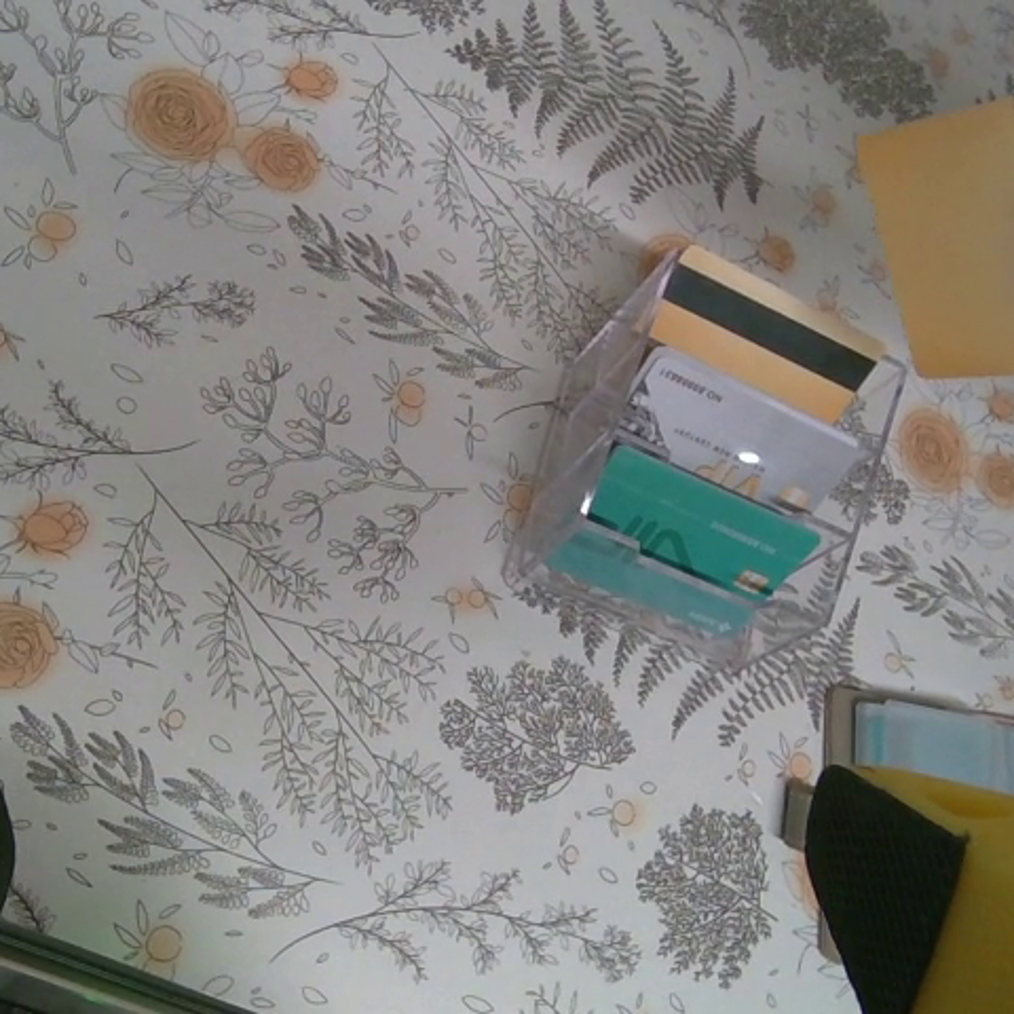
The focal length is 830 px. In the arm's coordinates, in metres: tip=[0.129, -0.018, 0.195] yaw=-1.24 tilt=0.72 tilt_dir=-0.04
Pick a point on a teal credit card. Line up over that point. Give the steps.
Teal credit card: pixel (687, 522)
Where the gripper would land: (231, 730)
Gap right in the image ≈ 0.151 m
Gap up in the image ≈ 0.069 m
Image right, in the arm's axes = (cos(yaw), sin(yaw)) = (cos(-1.24), sin(-1.24)) = (0.325, -0.946)
Image up, in the arm's axes = (-sin(yaw), cos(yaw)) = (0.946, 0.325)
Move = gap right · image right + gap up · image up = 0.151 · (0.325, -0.946) + 0.069 · (0.946, 0.325) = (0.114, -0.120) m
Target = tip + move = (0.129, -0.018) + (0.114, -0.120) = (0.243, -0.138) m
Distance to move = √(0.114² + (-0.120)²) = 0.166 m
Lined up before the move (within 0.02 m)? 0.166 ≥ 0.02, so no
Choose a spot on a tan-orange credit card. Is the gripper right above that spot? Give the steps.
Tan-orange credit card: pixel (725, 315)
Where the gripper would land: (231, 730)
Gap right in the image ≈ 0.159 m
Gap up in the image ≈ 0.138 m
Image right, in the arm's axes = (cos(yaw), sin(yaw)) = (cos(-1.24), sin(-1.24)) = (0.325, -0.946)
Image up, in the arm's axes = (-sin(yaw), cos(yaw)) = (0.946, 0.325)
Move = gap right · image right + gap up · image up = 0.159 · (0.325, -0.946) + 0.138 · (0.946, 0.325) = (0.182, -0.106) m
Target = tip + move = (0.129, -0.018) + (0.182, -0.106) = (0.311, -0.124) m
Distance to move = √(0.182² + (-0.106)²) = 0.211 m
Lined up (within 0.02 m)? 0.211 ≥ 0.02, so no
